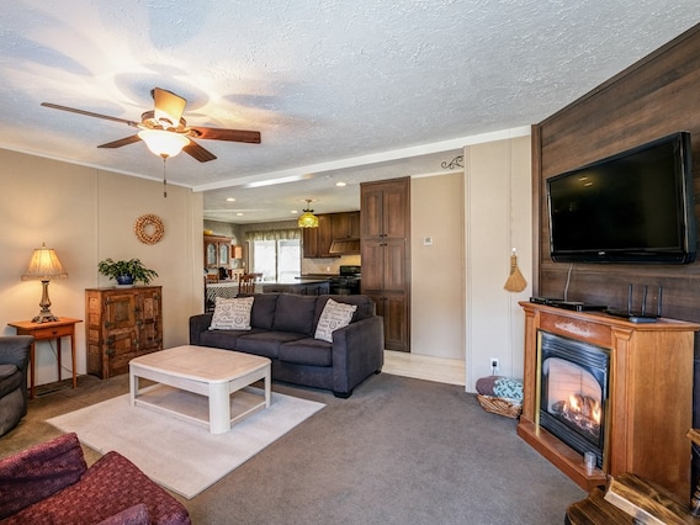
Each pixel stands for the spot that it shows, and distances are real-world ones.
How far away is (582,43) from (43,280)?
4.89 m

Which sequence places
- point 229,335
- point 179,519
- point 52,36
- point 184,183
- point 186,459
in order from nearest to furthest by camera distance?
point 179,519 < point 52,36 < point 186,459 < point 229,335 < point 184,183

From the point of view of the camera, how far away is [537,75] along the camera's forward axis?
2.36 meters

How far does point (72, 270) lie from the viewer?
3952mm

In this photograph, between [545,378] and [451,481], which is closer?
[451,481]

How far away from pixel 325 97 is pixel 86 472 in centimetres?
255

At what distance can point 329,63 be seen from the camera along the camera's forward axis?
212 cm

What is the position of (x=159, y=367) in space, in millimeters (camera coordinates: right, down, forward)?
(-1581, 873, 2879)

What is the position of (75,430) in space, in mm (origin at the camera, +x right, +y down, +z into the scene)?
(-2088, 1279, 2613)

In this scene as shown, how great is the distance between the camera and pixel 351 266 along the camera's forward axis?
8135 mm

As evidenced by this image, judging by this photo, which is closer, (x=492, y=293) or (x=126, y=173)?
(x=492, y=293)

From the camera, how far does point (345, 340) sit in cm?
335

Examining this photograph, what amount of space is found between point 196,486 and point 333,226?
6670mm

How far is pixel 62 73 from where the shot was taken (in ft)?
6.83

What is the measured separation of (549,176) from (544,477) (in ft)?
7.37

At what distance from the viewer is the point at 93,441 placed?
96.8 inches

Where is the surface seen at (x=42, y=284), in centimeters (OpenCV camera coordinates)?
(-328, 23, 365)

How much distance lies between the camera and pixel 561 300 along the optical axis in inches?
105

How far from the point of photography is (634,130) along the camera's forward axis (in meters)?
2.29

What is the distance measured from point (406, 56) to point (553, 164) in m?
1.69

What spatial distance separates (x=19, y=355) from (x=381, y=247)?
4116mm

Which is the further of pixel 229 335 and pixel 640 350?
pixel 229 335

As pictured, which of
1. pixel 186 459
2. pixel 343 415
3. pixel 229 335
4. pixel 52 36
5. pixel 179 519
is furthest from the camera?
pixel 229 335
